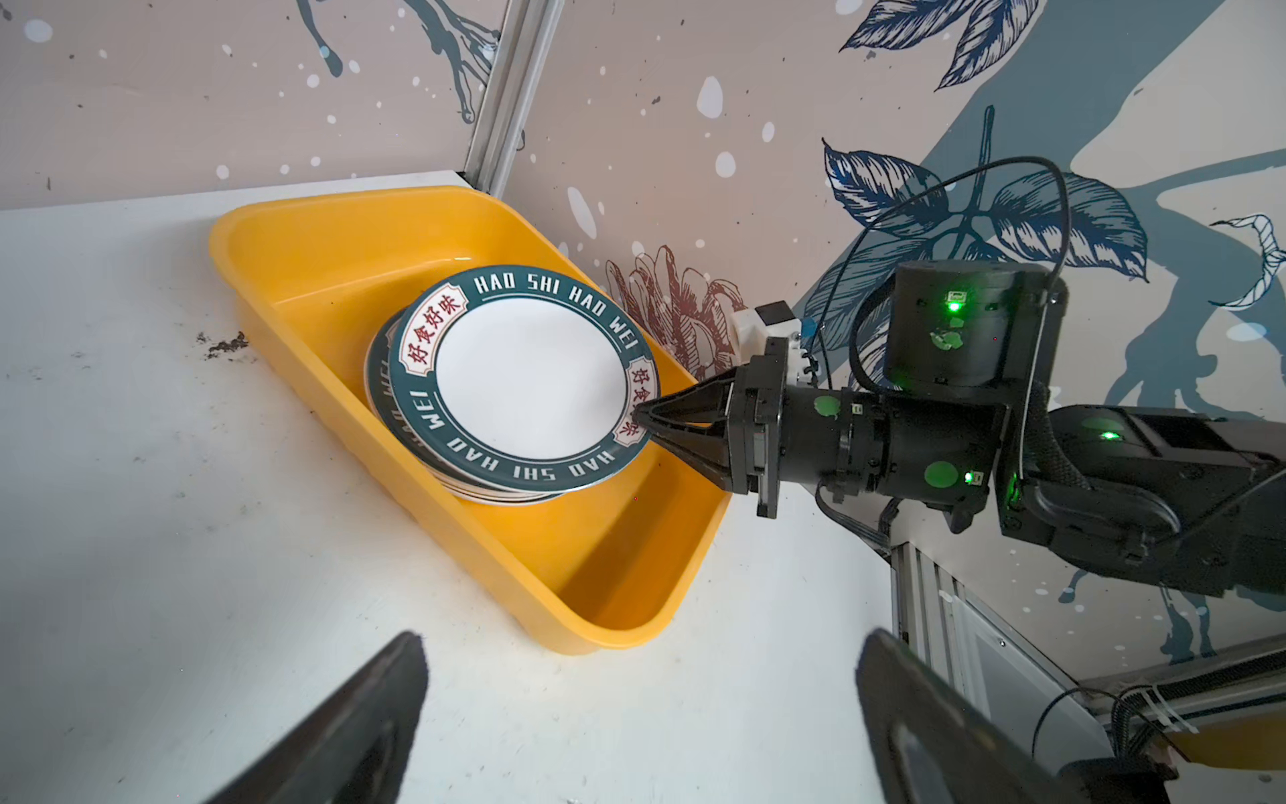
Question: What's the green-rimmed plate located at (520,361)'s width? Reply in plain English.
Answer: My estimate is 16.0 cm.

Question: Please report the distance between the lens and the yellow plastic bin. Reply in plain English.
Answer: 33.3 cm, roughly.

Question: Could you estimate how far the green-rimmed plate located at (520,361) is from the camera? Reply in plain English.
Answer: I'd estimate 32.3 cm.

